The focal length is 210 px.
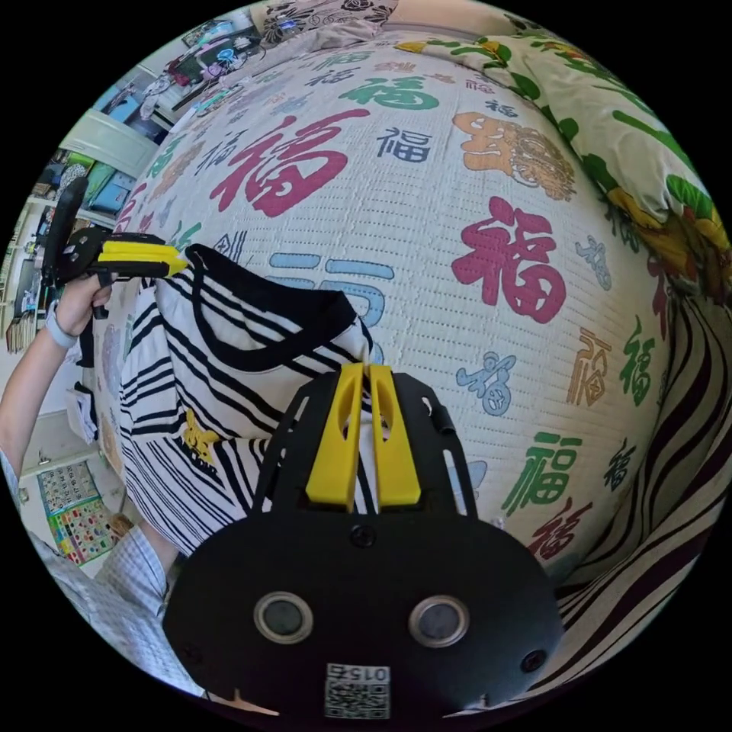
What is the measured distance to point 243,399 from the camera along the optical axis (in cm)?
18.0

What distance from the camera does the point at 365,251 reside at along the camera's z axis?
0.155 meters

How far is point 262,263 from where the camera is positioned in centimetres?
16.8

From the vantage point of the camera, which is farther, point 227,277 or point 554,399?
point 227,277

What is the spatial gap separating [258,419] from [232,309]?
0.105 m

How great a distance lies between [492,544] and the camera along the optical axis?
3.9 centimetres

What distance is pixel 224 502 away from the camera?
20.3cm

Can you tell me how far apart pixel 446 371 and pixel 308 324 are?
0.368 feet

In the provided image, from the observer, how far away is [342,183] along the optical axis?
0.496 feet

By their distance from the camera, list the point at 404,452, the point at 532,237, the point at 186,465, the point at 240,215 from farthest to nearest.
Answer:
the point at 186,465 → the point at 240,215 → the point at 532,237 → the point at 404,452

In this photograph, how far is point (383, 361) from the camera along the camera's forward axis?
0.160 metres

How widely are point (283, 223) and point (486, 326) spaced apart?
19.7cm

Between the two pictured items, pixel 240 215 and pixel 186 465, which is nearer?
pixel 240 215

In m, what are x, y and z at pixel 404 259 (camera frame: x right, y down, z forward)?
(0.031, -0.086, 0.151)

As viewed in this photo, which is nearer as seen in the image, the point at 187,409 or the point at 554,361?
the point at 554,361

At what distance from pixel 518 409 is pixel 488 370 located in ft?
0.146

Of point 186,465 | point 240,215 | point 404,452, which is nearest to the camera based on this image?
point 404,452

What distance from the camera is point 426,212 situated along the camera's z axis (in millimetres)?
145

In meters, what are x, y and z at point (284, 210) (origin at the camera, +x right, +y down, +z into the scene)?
(-0.075, -0.152, 0.161)

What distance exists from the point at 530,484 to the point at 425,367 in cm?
15.9

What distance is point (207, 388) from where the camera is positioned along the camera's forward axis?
18.8cm

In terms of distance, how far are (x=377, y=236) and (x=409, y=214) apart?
0.114 ft

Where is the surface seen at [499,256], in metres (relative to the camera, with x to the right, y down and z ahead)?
(0.110, -0.093, 0.139)
